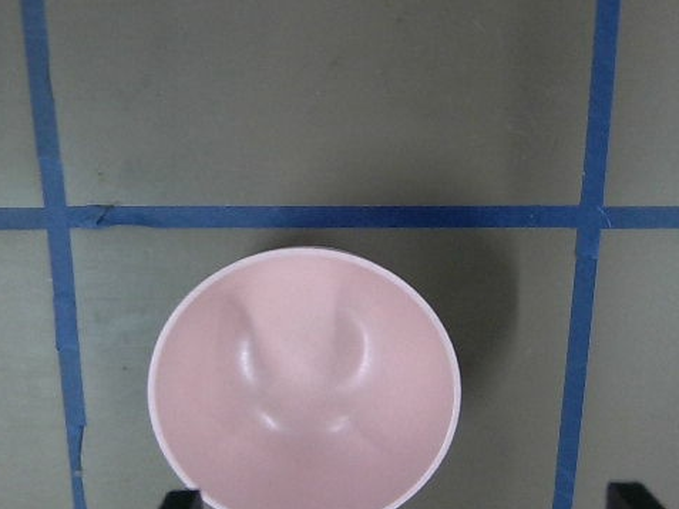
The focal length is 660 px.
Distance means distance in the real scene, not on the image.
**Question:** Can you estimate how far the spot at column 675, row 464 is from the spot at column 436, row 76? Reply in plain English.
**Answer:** The actual distance between the spot at column 436, row 76 and the spot at column 675, row 464 is close to 0.215 m.

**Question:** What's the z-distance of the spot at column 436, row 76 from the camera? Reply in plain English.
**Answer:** Looking through the camera, the spot at column 436, row 76 is about 0.276 m away.

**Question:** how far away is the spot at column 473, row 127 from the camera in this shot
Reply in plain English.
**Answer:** The distance between the lens and the spot at column 473, row 127 is 0.280 m.

